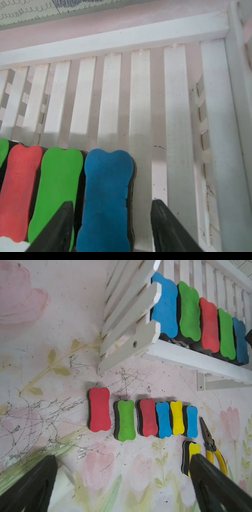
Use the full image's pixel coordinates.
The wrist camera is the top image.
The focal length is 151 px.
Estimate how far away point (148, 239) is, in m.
0.109
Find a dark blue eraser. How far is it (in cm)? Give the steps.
Location: (107, 177)
Endpoints: (83, 204), (131, 206)
Apparent size = sqrt((131 - 83)^2 + (206 - 204)^2) = 48 px
Actual size ≈ 3.4 cm
Distance = focal length * actual size / apparent size = 151 * 3.4 / 48 = 10.7 cm
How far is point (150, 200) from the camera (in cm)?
11.6
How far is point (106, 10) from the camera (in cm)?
36.8
